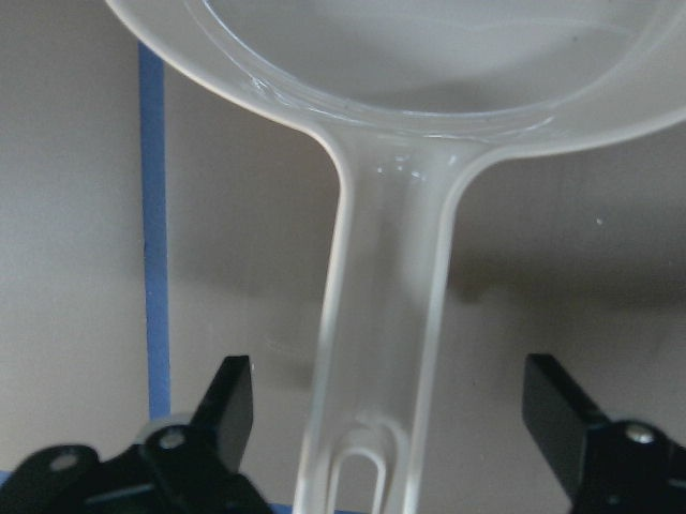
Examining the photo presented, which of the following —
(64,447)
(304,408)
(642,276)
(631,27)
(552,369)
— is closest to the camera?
(64,447)

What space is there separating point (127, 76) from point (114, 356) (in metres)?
0.118

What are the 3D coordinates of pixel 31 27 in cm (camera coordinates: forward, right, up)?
(19.3, -12.4, 8.8)

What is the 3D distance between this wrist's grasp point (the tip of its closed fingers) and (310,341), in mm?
60

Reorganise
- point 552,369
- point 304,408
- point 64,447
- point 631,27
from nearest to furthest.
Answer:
point 64,447 < point 552,369 < point 631,27 < point 304,408

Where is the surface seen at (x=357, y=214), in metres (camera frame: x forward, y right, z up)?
(0.147, 0.002, 0.012)

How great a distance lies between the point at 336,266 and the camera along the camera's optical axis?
6.07 inches

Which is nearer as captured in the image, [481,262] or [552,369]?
[552,369]

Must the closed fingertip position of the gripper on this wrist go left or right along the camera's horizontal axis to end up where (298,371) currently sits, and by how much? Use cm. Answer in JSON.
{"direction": "left", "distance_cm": 3.4}

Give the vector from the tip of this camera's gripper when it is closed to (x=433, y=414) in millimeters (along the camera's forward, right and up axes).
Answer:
(56, 24, -30)

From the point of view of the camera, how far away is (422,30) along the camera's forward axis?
180 mm

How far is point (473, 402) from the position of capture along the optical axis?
0.213m

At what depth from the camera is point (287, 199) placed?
200mm

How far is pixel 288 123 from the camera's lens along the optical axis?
0.177 metres

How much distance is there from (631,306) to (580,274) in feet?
0.082

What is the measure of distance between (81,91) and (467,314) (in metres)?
0.177

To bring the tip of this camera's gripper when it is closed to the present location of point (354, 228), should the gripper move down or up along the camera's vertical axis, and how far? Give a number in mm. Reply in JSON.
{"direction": "up", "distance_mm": 46}

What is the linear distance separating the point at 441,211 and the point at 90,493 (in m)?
0.108

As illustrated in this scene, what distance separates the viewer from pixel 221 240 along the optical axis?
205mm

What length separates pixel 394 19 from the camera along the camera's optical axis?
0.180 m

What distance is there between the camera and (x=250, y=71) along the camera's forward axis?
0.601 feet

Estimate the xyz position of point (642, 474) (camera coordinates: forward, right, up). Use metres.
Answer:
(0.080, 0.047, -0.035)

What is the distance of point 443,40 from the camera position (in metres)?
0.181

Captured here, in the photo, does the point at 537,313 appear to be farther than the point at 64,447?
Yes

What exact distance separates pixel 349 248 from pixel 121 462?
8.0cm

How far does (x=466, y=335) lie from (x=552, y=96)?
0.098 meters

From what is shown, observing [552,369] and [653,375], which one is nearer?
[552,369]
